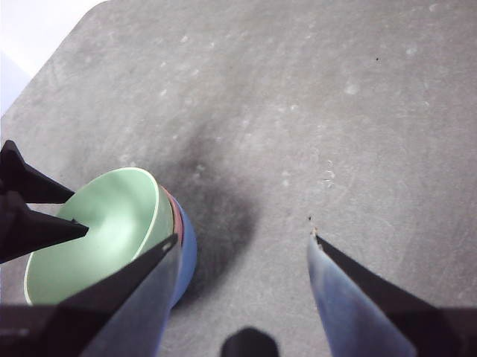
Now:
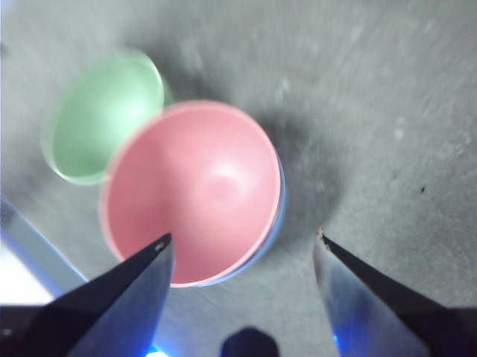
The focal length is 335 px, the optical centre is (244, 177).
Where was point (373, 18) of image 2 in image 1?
[255, 111]
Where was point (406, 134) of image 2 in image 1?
[290, 181]
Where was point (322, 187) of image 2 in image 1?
[237, 237]
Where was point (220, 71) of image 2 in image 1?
[151, 169]
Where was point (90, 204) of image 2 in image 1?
hidden
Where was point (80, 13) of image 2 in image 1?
[39, 153]
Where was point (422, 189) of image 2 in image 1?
[309, 218]
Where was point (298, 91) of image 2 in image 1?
[210, 170]
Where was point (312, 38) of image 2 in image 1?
[216, 132]
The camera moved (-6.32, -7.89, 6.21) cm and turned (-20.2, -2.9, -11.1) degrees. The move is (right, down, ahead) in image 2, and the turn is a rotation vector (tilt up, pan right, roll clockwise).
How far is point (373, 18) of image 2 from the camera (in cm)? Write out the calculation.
In image 1: (255, 111)
Lens distortion: small
With the camera's turn undone = (255, 111) rotated by (20.2, 2.9, 11.1) degrees = (302, -21)
Shift in x = 302 − 373 = -71 px
Pixels from centre = 302 − 244 = 58 px
Depth = (focal length × move right − pixels from centre × move ahead) ÷ shift = (335 × (-6.32) − 58 × 6.21) ÷ (-71) = (-2117.2 − 360.18) ÷ (-71) = -2477.38 ÷ (-71) = 34.9 cm
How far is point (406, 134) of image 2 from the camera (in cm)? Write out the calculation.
In image 1: (290, 181)
Lens distortion: small
With the camera's turn undone = (290, 181) rotated by (20.2, 2.9, 11.1) degrees = (321, 70)
Shift in x = 321 − 406 = -85 px
Pixels from centre = 321 − 244 = 77 px
Depth = (focal length × move right − pixels from centre × move ahead) ÷ shift = (335 × (-6.32) − 77 × 6.21) ÷ (-85) = (-2117.2 − 478.17) ÷ (-85) = -2595.37 ÷ (-85) = 30.5 cm
